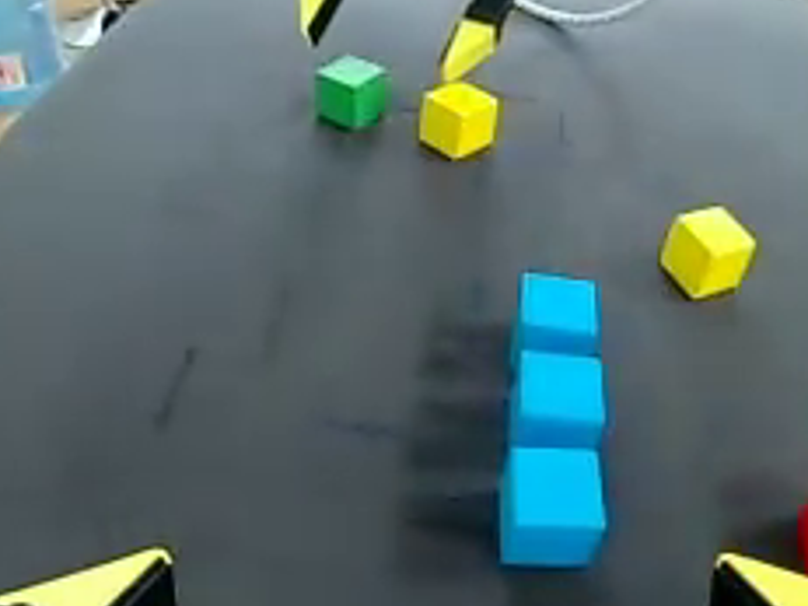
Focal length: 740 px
**Suppose a gust pushed the green cube @ (348,89) rightward in the camera's view. Would that bring it nearer to the blue cube @ (550,492) side to side?**
Yes

**Would it be accurate to say the green cube @ (348,89) is farther from the camera than the blue cube @ (550,492)?**
Yes

**If this photo were rotated 90 degrees clockwise, would the yellow cube @ (704,253) be above or below the blue cube @ (550,492)?**
Below

**Seen through the front of a slide of this image, which side holds the yellow cube @ (704,253), left or right?**
Right

